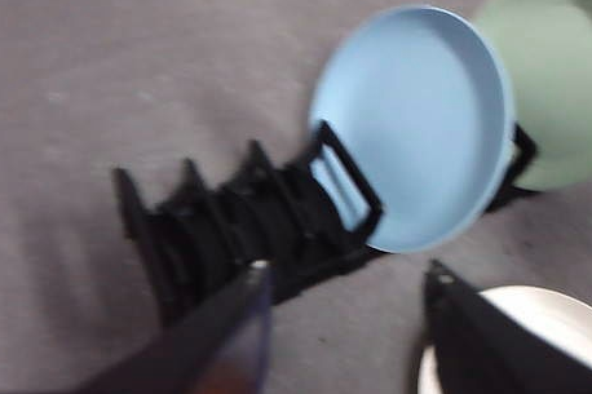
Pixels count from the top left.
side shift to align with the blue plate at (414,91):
6 cm to the right
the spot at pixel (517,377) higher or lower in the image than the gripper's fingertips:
lower
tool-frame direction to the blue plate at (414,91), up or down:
down
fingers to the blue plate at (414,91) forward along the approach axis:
38 cm
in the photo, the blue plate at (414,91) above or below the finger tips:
above
